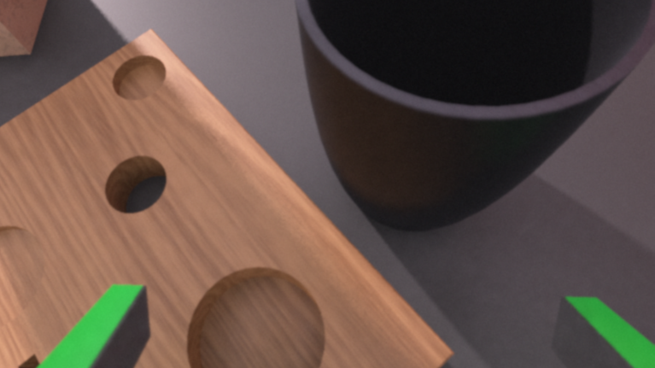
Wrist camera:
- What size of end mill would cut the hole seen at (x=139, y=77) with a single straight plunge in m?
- 0.02 m
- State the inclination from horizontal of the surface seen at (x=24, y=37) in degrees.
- 90 deg
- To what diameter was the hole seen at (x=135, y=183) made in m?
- 0.02 m
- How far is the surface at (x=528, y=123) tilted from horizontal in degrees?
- 90 deg
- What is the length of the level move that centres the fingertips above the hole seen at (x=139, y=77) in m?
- 0.12 m
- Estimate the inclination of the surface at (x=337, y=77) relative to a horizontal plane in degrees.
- 90 deg
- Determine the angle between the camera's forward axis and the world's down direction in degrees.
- 24 deg
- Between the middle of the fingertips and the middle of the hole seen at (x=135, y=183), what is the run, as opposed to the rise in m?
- 0.08 m
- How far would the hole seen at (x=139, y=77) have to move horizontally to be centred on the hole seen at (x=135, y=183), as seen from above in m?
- 0.04 m
